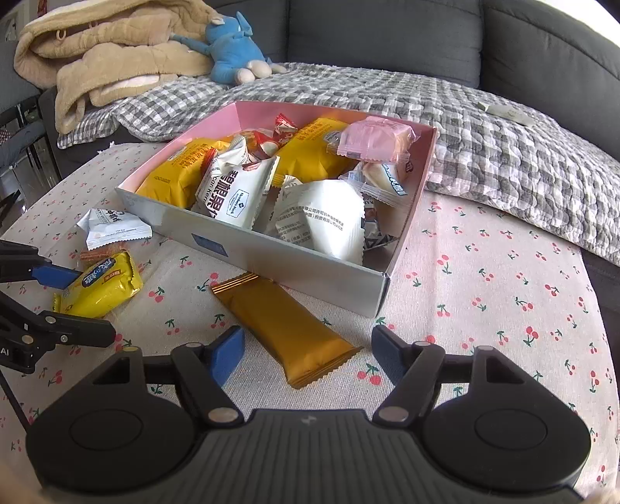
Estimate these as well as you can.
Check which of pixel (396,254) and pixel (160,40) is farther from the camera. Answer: Pixel (160,40)
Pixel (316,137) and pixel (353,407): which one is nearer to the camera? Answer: Pixel (353,407)
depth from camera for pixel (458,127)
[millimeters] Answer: 274 millimeters
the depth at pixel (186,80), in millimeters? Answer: 608 millimeters
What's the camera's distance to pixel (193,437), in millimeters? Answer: 47 millimeters
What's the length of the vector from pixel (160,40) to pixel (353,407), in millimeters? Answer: 1004 millimeters
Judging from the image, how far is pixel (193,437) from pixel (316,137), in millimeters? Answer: 240 millimeters
